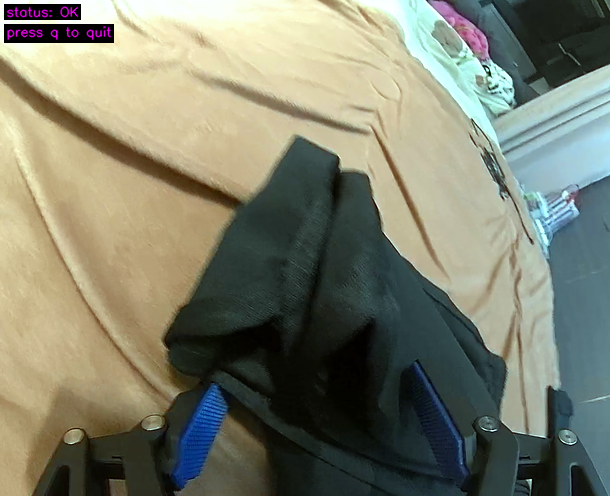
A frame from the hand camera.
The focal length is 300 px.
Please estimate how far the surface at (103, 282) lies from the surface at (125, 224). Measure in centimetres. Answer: Straight-line distance, the surface at (103, 282) to the surface at (125, 224): 2.5 cm.
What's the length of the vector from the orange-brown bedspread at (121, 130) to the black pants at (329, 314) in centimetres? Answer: The distance of the orange-brown bedspread at (121, 130) from the black pants at (329, 314) is about 12.2 cm.
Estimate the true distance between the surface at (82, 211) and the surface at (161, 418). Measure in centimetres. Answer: Measured in 3D, the distance from the surface at (82, 211) to the surface at (161, 418) is 8.0 cm.
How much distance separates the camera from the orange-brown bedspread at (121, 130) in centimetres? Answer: As far as I can tell, the orange-brown bedspread at (121, 130) is 11.2 cm from the camera.
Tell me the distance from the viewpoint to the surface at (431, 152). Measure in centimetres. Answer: Seen from the camera, the surface at (431, 152) lies at a depth of 34.7 cm.
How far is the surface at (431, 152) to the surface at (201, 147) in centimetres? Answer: The estimated distance from the surface at (201, 147) to the surface at (431, 152) is 30.5 cm.
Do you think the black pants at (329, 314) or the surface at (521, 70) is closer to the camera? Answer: Of the surface at (521, 70) and the black pants at (329, 314), the one nearer the lens is the black pants at (329, 314).
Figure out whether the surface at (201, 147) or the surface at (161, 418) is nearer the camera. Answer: The nearer to the camera, of the surface at (161, 418) and the surface at (201, 147), is the surface at (161, 418).
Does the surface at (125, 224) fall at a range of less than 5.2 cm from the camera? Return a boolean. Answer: False
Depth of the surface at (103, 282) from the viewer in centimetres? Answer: The surface at (103, 282) lies at roughly 8.9 cm from the camera.
